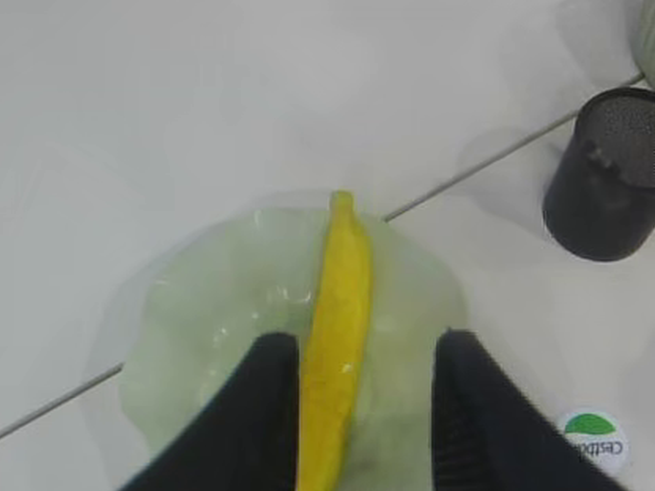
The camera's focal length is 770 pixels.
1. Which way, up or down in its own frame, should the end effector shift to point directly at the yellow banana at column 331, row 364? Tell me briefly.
Shift down.
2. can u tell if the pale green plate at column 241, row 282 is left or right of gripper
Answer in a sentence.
To bring the tool in line with the pale green plate at column 241, row 282, nudge it left.
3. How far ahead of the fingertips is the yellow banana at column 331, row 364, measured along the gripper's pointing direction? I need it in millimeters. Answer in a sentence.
The gripper's remaining advance to be level with the yellow banana at column 331, row 364 is 315 millimeters.
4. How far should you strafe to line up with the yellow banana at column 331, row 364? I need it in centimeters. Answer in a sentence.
The side offset from the fingertips to the yellow banana at column 331, row 364 works out to 1.7 centimeters to the left.
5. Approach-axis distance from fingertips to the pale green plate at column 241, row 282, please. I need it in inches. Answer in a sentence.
The approach-axis offset between the TCP and the pale green plate at column 241, row 282 is 14.5 inches.
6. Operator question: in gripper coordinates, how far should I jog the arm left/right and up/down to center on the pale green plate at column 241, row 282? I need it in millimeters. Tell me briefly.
It's 80 millimeters to the left and 180 millimeters down.
